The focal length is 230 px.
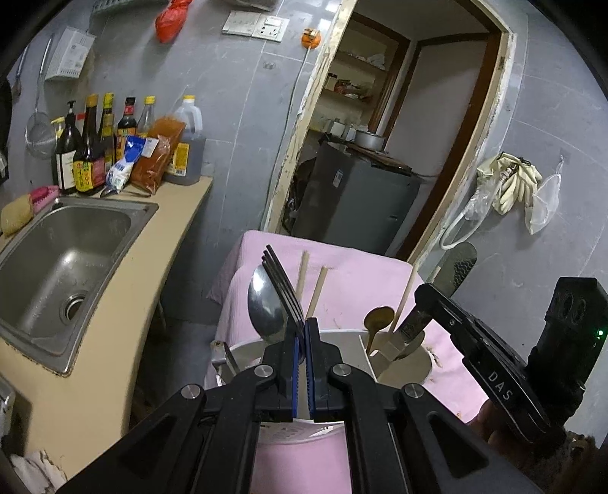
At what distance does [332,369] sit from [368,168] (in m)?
1.178

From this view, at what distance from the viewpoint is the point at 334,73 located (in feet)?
4.777

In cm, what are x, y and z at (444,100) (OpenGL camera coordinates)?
(89.9, 102.3, -97.5)

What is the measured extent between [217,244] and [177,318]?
0.508 m

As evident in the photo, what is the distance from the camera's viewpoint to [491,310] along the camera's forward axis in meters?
0.701

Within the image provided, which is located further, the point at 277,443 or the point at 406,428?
the point at 277,443

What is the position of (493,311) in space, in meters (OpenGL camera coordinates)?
(0.774, -0.185, -0.691)

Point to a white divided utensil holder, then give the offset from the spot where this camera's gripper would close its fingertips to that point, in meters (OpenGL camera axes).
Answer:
[403, 365], offset (0.103, -0.066, -0.072)

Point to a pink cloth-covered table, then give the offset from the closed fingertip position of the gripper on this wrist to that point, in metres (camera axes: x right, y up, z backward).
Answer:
(342, 274), offset (0.084, 0.016, -0.335)

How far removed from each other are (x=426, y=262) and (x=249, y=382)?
115.5 centimetres

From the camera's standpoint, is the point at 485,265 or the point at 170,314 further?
the point at 170,314

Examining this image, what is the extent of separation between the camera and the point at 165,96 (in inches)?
18.08

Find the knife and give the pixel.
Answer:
[457, 266]

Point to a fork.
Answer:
[281,281]

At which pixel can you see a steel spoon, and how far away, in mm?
(264, 308), 149 mm

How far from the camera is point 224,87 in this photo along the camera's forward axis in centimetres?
49.0

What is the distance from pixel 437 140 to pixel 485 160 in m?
0.515

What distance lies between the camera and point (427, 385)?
0.997ft

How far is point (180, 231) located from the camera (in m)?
0.412

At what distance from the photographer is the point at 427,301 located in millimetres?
157

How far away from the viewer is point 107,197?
1.372 ft

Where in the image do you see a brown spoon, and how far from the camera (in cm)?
(376, 323), 19.4 cm

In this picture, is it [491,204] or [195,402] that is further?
[491,204]
